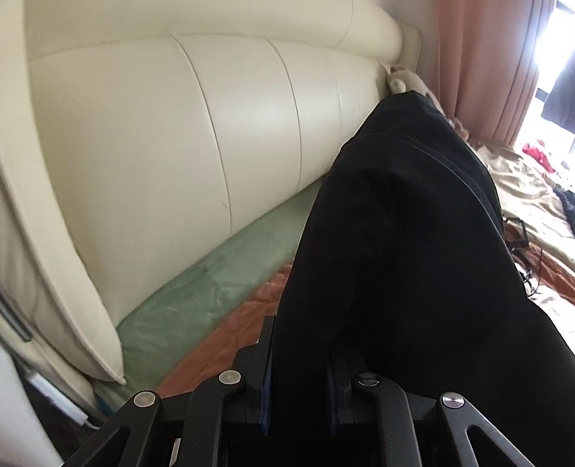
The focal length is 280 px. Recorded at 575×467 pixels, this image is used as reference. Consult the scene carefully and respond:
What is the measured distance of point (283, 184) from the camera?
0.577m

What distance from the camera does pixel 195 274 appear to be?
48.2 cm

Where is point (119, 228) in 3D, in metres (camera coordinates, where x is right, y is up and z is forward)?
(-0.198, 0.009, 0.290)

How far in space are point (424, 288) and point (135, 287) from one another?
36.2cm

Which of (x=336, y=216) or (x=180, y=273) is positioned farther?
(x=180, y=273)

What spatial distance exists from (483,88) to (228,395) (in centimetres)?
164.8

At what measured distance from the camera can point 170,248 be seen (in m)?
0.375

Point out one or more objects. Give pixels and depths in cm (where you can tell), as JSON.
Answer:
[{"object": "black garment", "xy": [404, 253], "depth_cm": 10.4}, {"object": "cream headboard", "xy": [203, 127], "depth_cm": 35.0}, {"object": "bed", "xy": [567, 253]}]

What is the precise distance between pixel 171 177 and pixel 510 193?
1.238 m

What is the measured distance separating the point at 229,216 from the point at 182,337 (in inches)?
8.24

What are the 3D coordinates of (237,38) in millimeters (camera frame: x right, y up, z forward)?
(-84, 321, 375)

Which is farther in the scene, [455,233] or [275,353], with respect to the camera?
[455,233]

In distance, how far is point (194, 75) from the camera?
319mm

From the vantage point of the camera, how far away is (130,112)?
26.1 centimetres

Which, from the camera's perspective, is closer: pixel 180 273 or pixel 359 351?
pixel 359 351

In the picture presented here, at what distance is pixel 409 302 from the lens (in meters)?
0.102

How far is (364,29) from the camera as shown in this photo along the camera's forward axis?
70.4cm

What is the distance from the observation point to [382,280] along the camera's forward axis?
0.103 metres
